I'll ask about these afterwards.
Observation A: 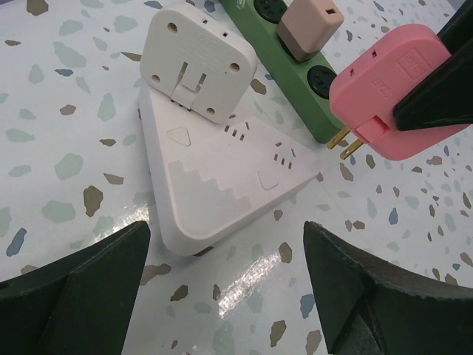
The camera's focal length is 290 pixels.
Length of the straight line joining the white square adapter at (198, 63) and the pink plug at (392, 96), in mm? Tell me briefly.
I get 106 millimetres.
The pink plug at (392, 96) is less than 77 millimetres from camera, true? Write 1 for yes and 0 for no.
0
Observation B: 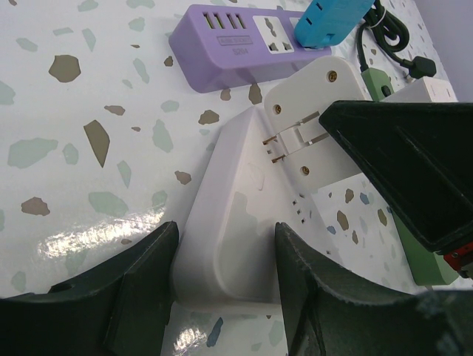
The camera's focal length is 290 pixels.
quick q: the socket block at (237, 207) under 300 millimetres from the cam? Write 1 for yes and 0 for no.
1
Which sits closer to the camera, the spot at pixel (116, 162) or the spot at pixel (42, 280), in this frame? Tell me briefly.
The spot at pixel (42, 280) is closest.
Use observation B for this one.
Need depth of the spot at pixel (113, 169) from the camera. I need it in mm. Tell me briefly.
158 millimetres from the camera.
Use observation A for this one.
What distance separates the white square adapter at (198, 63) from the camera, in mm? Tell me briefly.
167 millimetres, roughly.
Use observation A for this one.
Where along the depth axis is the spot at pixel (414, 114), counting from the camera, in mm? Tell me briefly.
Its depth is about 140 millimetres.
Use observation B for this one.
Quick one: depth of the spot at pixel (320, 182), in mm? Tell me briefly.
Roughly 170 millimetres.
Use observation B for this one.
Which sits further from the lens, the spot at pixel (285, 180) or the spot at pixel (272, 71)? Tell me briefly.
The spot at pixel (272, 71), I'd say.
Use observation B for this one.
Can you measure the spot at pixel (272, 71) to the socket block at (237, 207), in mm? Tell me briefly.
My estimate is 147 millimetres.
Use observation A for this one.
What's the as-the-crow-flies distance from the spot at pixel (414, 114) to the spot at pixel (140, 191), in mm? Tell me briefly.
Close to 172 millimetres.
